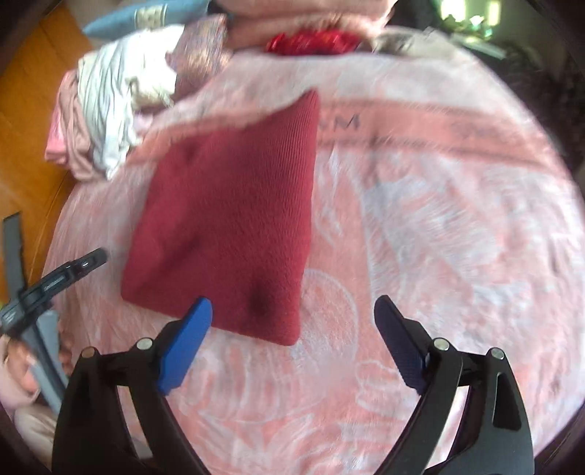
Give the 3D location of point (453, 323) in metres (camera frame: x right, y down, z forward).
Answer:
(0.156, 0.080, 0.168)

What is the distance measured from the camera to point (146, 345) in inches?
2.68

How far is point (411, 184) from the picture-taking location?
239mm

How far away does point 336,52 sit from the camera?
1.457ft

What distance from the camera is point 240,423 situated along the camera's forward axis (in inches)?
6.94

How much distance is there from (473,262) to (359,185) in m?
0.162

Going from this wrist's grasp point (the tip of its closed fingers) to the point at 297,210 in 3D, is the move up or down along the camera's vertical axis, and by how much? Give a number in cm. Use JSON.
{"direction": "up", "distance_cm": 6.7}

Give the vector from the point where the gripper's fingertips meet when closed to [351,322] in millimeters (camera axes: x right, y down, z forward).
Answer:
(52, 40, 67)

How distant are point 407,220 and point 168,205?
0.284m

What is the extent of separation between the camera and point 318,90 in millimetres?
366

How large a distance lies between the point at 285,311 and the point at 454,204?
0.746ft

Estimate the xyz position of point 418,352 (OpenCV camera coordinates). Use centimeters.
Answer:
(4.6, 4.1, 6.7)

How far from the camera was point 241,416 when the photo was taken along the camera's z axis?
18.0 centimetres

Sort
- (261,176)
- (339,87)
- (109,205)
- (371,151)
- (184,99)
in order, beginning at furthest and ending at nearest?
(184,99), (109,205), (339,87), (371,151), (261,176)

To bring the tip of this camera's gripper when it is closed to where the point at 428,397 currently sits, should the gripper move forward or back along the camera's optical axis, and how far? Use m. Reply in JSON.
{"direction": "back", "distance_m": 0.083}

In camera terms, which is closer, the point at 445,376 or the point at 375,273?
the point at 445,376

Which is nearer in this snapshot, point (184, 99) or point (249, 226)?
point (249, 226)

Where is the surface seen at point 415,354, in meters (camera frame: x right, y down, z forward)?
(0.046, 0.043, 0.068)

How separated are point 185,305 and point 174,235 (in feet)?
0.273

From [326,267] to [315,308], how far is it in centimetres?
4.3

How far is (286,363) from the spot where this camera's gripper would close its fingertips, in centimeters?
10.6

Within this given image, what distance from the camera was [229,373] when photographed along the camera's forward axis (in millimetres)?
204

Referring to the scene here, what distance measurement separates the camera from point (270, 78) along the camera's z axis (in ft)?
1.455

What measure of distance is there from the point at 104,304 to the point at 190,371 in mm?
233

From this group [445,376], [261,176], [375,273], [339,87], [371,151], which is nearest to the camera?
[445,376]

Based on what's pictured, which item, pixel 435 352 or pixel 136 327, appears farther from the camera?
pixel 136 327

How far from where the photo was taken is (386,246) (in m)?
0.218
